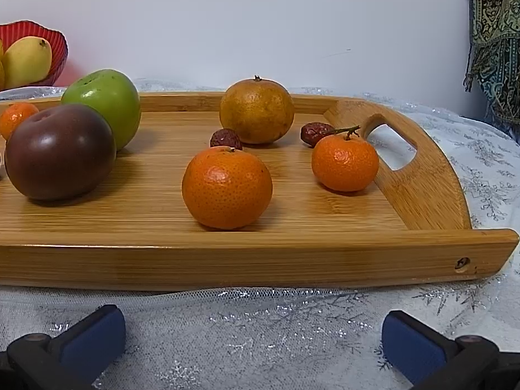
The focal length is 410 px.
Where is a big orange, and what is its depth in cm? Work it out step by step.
Location: (227, 184)
Edge pixels: (184, 176), (269, 201)
Apparent size = √((269 - 184)² + (201 - 176)²) = 89 px
Actual size ≈ 4.3 cm
Depth = focal length · actual size / apparent size = 410 · 4.3 / 89 = 19.8 cm
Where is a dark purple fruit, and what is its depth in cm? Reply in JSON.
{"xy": [60, 151], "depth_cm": 19.9}
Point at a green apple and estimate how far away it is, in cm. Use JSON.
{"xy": [107, 91], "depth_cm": 25.2}
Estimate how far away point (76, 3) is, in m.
0.619
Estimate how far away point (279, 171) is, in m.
0.266
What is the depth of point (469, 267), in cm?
17.4
